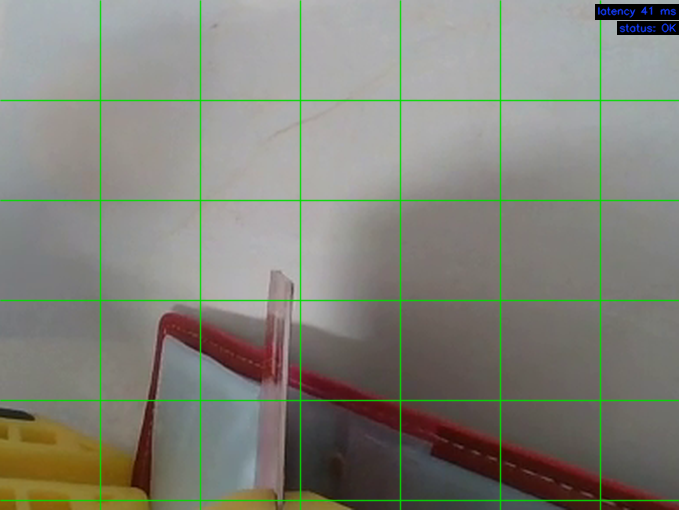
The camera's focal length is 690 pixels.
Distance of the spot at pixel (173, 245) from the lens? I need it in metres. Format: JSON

{"value_m": 0.196}

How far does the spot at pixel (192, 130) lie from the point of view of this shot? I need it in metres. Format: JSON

{"value_m": 0.197}

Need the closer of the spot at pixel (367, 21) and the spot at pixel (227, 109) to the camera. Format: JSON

{"value": "spot at pixel (367, 21)"}

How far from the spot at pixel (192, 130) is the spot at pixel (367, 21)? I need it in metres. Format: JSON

{"value_m": 0.064}

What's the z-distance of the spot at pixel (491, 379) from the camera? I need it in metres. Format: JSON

{"value_m": 0.129}

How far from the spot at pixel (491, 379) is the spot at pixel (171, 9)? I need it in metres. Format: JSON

{"value_m": 0.151}

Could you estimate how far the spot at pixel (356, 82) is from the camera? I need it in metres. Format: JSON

{"value_m": 0.159}

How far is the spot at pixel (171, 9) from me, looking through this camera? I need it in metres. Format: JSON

{"value_m": 0.211}

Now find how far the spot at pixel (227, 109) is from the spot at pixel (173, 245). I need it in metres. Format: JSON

{"value_m": 0.042}

